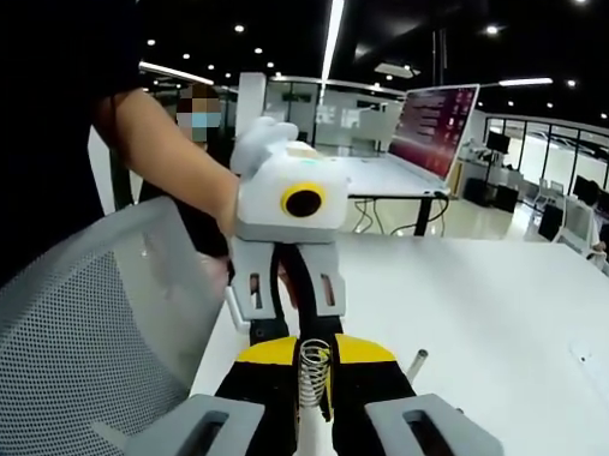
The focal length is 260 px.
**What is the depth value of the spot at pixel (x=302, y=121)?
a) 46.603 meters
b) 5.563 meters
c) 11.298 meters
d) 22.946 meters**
b) 5.563 meters

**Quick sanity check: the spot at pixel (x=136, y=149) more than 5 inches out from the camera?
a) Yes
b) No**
a) Yes

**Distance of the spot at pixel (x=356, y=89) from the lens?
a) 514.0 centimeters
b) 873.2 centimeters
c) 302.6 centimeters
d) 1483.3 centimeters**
a) 514.0 centimeters

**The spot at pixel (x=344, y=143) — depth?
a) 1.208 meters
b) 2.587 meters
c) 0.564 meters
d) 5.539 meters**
d) 5.539 meters

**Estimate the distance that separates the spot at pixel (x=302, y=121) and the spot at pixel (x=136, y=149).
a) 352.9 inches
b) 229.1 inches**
b) 229.1 inches

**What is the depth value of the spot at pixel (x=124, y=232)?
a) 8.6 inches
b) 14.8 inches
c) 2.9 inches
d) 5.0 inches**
a) 8.6 inches

